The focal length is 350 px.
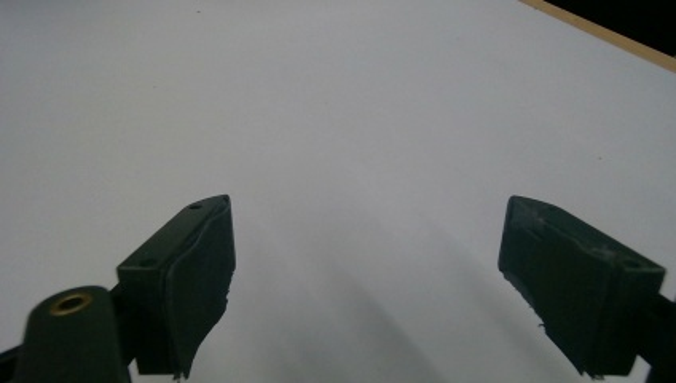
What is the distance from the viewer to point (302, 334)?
0.123 meters

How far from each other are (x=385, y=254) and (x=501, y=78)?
0.182 m

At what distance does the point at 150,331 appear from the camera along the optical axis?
0.207 feet

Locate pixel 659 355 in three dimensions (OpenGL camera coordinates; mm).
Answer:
(57, -29, -62)

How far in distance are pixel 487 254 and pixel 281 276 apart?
3.53 inches

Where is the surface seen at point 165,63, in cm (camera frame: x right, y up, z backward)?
(-11.0, 8.2, -22.1)

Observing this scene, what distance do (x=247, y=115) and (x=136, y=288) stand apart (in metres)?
0.148

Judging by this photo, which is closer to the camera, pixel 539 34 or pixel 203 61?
pixel 203 61

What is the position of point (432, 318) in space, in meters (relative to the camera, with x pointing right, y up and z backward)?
(0.036, -0.048, -0.132)

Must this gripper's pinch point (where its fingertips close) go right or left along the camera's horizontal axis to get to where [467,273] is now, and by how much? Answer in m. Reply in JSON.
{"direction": "right", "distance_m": 0.046}

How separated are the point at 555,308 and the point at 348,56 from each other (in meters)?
0.216

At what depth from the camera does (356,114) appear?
20.7 centimetres

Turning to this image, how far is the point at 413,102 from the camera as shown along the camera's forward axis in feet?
0.723

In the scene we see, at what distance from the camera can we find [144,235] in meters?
0.141

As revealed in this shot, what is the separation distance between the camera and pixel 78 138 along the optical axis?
6.76 inches

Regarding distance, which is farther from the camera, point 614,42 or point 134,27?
point 614,42

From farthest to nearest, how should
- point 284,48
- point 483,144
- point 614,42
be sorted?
point 614,42 > point 284,48 > point 483,144

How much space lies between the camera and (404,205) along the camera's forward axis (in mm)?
166

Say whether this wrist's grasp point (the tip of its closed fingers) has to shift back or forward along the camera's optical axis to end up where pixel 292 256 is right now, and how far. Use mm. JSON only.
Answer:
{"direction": "forward", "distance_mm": 30}

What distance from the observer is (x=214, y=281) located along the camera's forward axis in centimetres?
8.1

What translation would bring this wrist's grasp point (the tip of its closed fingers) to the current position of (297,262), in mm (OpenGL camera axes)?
(-25, -22, -28)

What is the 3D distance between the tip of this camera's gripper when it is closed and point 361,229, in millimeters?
44

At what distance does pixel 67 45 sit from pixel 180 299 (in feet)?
0.794

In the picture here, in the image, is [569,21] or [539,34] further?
[569,21]

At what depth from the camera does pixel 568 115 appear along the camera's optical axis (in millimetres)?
231

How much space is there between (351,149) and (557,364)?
0.128m

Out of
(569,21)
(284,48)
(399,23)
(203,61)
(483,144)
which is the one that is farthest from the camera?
(569,21)
